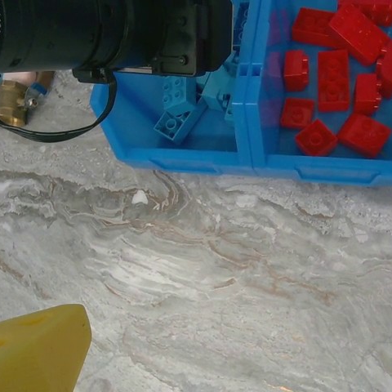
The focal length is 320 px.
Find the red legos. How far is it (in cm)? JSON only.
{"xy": [333, 78], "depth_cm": 34.7}
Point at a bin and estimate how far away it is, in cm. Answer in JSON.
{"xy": [322, 170], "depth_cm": 29.6}
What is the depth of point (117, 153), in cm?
34.1
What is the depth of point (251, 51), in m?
0.27
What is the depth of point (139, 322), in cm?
35.1
